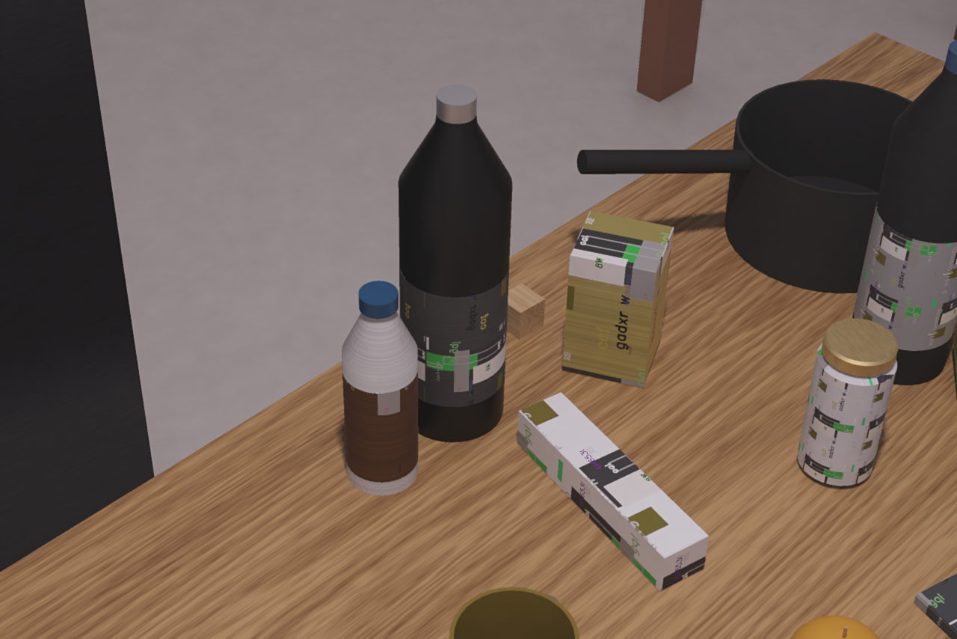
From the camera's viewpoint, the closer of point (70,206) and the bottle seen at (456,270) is the bottle seen at (456,270).
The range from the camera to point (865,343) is 1.27 meters.
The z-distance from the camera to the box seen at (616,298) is 1.37 meters.
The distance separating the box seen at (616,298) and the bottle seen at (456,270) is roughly 0.18 meters.
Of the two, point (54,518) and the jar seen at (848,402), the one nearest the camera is the jar seen at (848,402).
